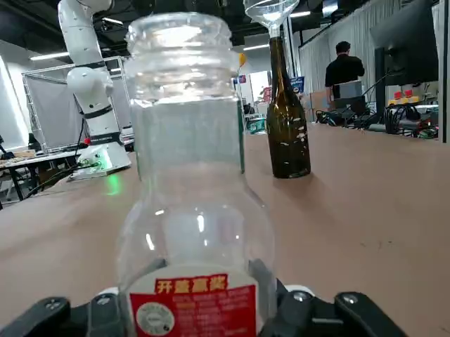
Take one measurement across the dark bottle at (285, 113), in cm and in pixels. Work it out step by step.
Real span ≈ 29.4 cm
Opposite edges: (277, 36), (292, 177)
Apparent span = √((292 − 277)² + (177 − 36)²) = 142 px
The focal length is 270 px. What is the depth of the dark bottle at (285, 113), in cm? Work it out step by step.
Distance from the camera = focal length × real span / apparent span = 270 × 29.4 / 142 = 55.9 cm
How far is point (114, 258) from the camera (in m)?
0.368
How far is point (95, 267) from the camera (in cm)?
35.1
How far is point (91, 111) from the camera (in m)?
1.006
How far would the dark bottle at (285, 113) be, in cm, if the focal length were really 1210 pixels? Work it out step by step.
Distance from the camera = focal length × real span / apparent span = 1210 × 29.4 / 142 = 250.5 cm
